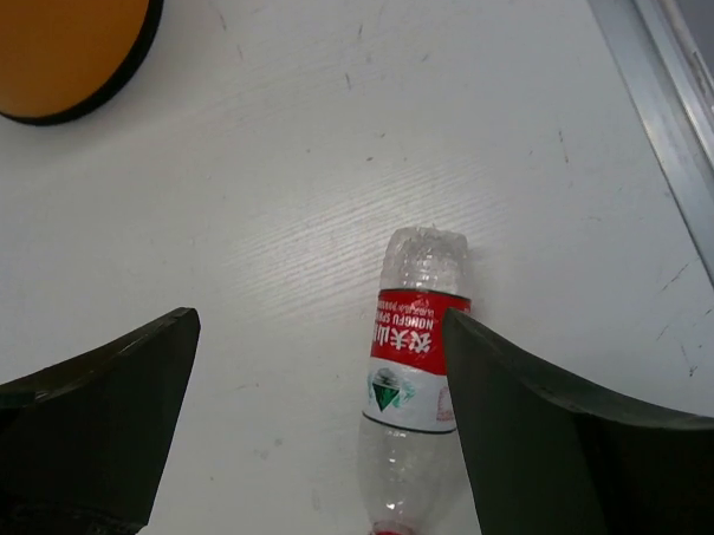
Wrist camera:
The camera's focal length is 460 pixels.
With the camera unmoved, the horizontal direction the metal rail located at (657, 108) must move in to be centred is left.
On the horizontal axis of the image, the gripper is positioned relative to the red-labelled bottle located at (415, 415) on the left.
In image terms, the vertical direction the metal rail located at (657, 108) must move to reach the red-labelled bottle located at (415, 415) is down.
